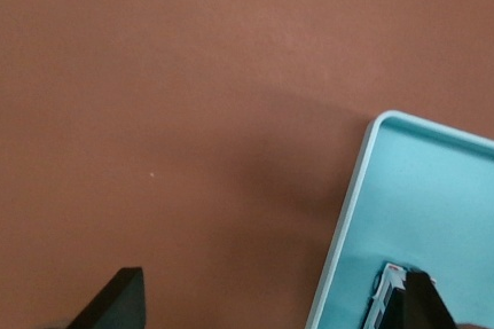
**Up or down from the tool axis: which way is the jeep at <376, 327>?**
You'd move down.

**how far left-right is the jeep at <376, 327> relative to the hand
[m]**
It's 0.073 m right.

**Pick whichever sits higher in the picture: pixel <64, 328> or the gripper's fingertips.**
In the picture, the gripper's fingertips appear higher than pixel <64, 328>.

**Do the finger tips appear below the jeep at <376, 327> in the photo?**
No.

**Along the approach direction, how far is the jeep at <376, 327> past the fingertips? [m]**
Close to 0.208 m.

